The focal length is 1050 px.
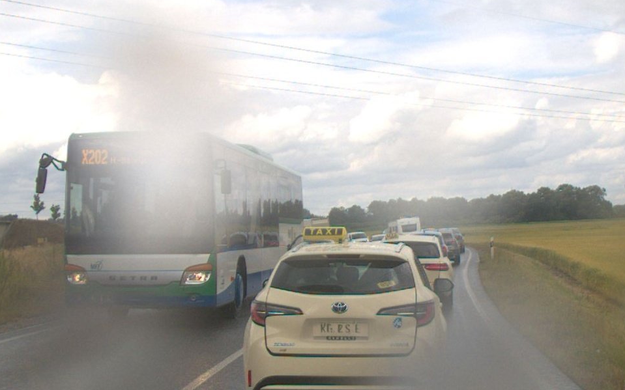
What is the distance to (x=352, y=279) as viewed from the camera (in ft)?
30.0

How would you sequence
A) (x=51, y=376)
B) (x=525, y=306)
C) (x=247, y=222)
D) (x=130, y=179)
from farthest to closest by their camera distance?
1. (x=247, y=222)
2. (x=525, y=306)
3. (x=130, y=179)
4. (x=51, y=376)

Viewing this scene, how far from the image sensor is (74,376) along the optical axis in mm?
11639

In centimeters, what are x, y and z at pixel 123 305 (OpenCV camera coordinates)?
(-317, 178, 1785)

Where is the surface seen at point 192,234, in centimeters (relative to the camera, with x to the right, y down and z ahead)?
(-201, 64, 1780)

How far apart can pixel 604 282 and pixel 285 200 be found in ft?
43.8

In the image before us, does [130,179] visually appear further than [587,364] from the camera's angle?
Yes

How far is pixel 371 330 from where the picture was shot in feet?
27.1

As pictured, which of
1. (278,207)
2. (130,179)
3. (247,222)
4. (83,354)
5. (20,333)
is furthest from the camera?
(278,207)

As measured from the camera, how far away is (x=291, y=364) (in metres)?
8.22

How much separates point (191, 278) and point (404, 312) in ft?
32.4

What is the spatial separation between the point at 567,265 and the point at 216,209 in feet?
102

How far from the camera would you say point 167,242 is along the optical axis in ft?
58.5

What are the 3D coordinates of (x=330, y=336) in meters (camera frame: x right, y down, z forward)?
(0.14, 1.06, 8.21)

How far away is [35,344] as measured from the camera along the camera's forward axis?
14.9 metres

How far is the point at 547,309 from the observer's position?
19870mm

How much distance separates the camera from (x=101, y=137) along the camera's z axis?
18.2m

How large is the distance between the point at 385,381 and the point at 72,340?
8487 millimetres

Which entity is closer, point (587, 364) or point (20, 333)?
point (587, 364)

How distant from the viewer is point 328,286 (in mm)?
8343

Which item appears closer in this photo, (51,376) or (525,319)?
(51,376)

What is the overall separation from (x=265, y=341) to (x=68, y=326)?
1039 cm

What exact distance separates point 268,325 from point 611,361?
5109mm
